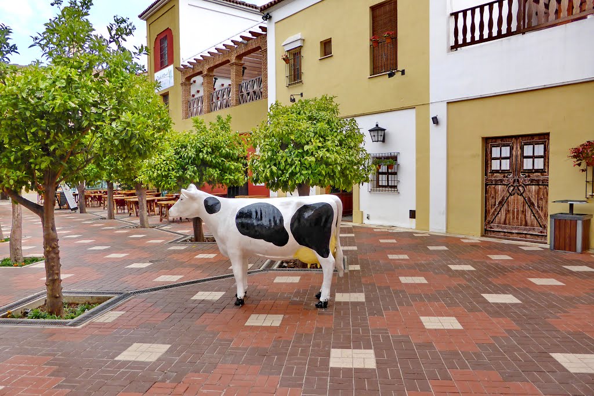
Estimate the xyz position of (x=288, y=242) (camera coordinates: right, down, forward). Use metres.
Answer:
(-0.11, 0.58, 5.34)

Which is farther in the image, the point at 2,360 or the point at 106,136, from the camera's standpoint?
the point at 106,136

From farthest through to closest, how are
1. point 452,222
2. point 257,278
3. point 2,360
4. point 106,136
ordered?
point 452,222
point 257,278
point 106,136
point 2,360

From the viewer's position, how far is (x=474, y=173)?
423 inches

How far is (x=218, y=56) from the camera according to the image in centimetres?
1925

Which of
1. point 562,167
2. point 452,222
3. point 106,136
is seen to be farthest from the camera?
point 452,222

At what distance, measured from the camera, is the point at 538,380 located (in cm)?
349

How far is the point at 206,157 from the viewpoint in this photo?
9688 mm

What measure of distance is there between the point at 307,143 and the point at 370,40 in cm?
652

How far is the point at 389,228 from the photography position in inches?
492

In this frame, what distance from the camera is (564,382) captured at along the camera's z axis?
345 cm

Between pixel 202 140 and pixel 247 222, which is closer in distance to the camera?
pixel 247 222

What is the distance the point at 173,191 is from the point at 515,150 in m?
8.40

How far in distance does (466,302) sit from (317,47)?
36.9 ft

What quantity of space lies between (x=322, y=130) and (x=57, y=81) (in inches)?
179

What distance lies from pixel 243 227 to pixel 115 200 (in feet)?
56.1

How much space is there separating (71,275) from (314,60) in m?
10.5

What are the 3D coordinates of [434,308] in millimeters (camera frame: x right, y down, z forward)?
(1773, 1425, 5355)

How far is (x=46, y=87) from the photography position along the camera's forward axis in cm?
473

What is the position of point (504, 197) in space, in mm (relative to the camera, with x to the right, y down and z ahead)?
(5184, -14, 10328)

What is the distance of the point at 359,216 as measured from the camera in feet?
44.7

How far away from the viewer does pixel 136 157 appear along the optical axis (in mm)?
5680

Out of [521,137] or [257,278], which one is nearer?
[257,278]
